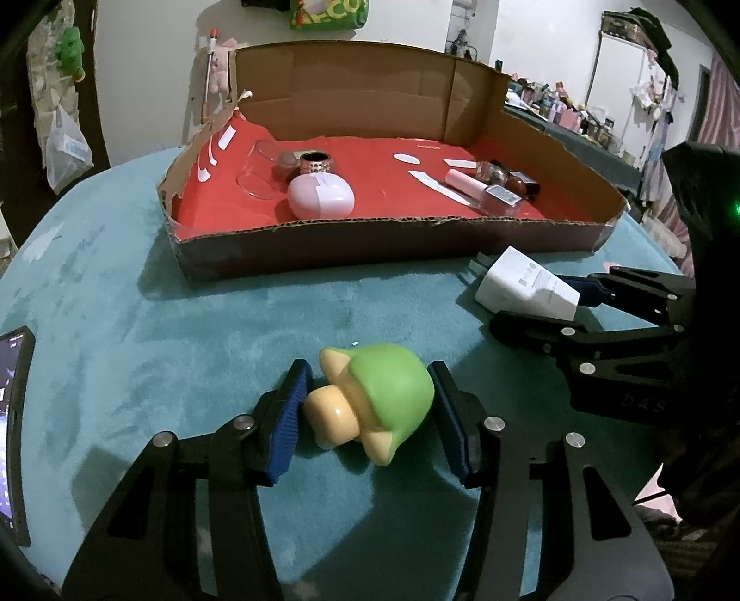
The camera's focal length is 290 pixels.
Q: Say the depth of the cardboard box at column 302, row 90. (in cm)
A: 27.8cm
